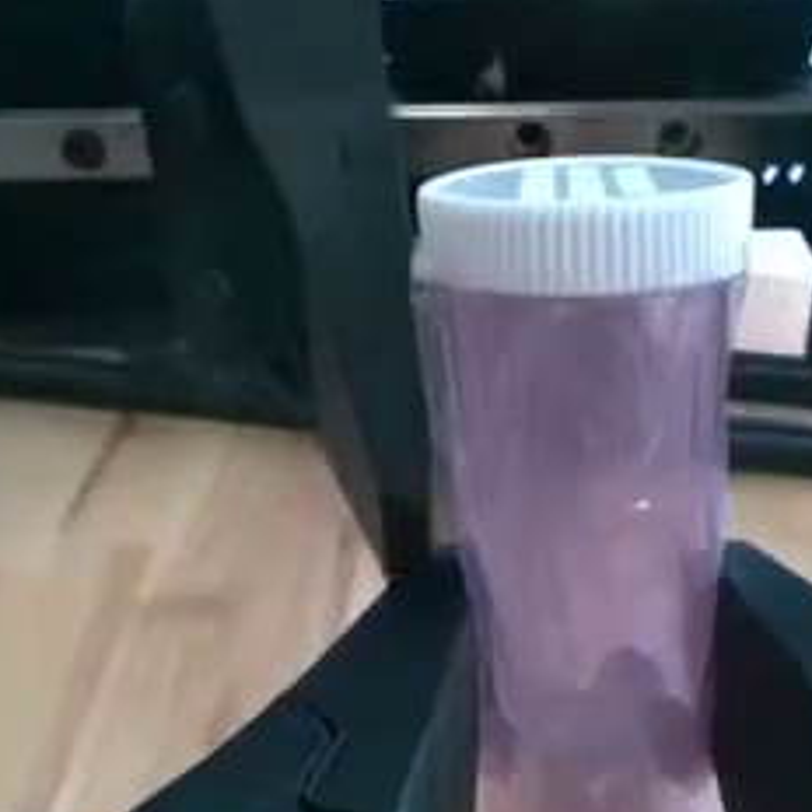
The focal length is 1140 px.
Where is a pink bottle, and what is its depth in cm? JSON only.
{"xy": [575, 523], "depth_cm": 9.1}
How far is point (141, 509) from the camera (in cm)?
50.0
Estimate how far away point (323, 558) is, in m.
0.486
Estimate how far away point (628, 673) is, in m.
0.095
